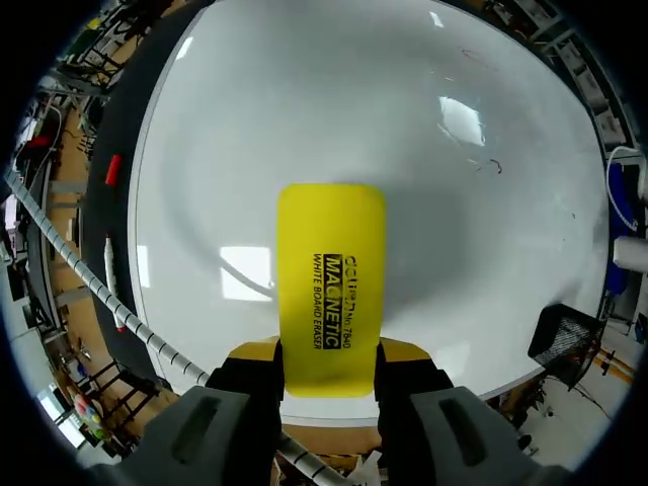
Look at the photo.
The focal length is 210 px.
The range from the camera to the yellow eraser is 9 cm.
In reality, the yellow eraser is 4 cm wide.
